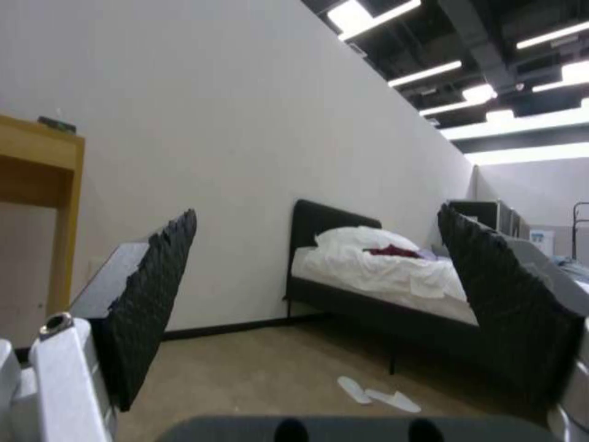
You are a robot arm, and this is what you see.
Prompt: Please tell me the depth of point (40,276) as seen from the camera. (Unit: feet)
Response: 5 ft

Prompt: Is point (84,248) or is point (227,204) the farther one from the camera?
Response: point (227,204)

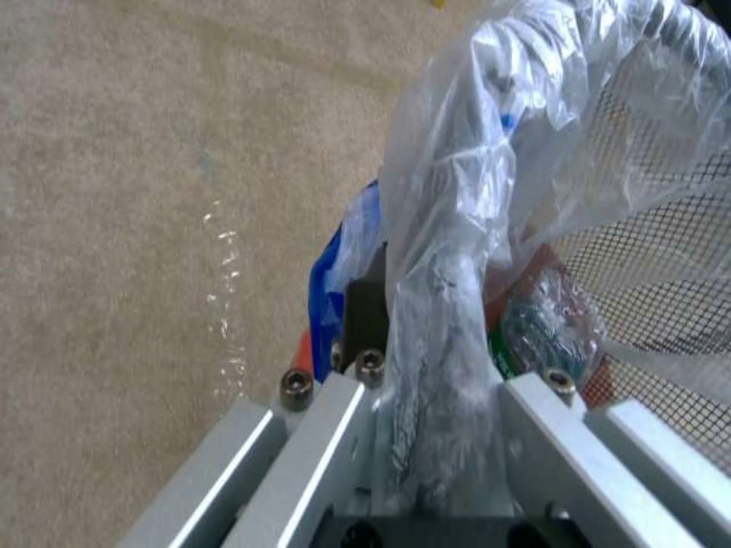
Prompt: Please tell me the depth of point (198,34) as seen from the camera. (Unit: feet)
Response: 2 ft

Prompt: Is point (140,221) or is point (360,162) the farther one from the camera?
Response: point (360,162)

